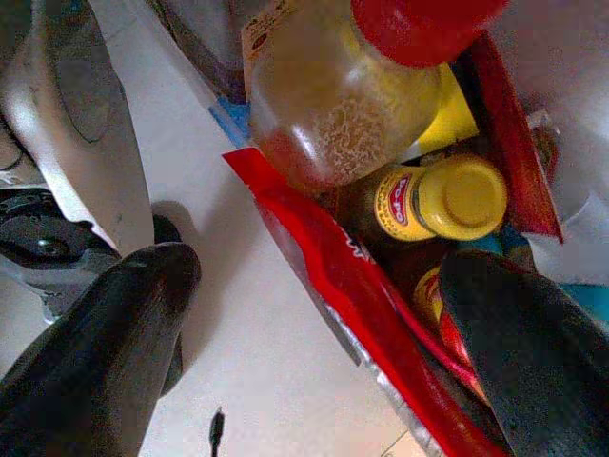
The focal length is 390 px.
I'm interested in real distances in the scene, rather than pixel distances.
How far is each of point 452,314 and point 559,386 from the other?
0.113ft

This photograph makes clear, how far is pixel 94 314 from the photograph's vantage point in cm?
6.4

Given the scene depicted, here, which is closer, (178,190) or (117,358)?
(117,358)

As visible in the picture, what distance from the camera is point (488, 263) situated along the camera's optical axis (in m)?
0.087

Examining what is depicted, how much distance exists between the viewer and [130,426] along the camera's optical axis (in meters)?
0.066

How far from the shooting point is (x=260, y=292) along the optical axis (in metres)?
0.550

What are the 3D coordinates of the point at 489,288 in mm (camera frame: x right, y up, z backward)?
(39, -14, -81)

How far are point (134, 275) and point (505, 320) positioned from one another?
7.2 cm

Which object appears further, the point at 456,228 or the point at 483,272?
the point at 456,228

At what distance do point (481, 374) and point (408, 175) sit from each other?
11.0cm

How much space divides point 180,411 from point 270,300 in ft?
0.639

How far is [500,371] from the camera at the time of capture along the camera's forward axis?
75mm

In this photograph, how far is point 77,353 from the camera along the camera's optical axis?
59mm

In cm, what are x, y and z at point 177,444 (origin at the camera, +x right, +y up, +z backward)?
(-17.5, -30.3, -52.8)

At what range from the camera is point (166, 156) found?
54.1cm

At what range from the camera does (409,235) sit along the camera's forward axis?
187 mm

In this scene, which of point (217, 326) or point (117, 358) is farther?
point (217, 326)

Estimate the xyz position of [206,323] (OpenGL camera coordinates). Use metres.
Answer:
(-0.138, -0.139, -0.539)

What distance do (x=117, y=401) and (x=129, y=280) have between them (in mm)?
21

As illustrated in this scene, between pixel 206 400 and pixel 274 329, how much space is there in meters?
0.133

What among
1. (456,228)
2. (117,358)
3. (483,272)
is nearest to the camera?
(117,358)

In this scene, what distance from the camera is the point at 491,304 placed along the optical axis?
0.259 feet

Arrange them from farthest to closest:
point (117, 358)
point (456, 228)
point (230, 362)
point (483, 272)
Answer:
1. point (230, 362)
2. point (456, 228)
3. point (483, 272)
4. point (117, 358)
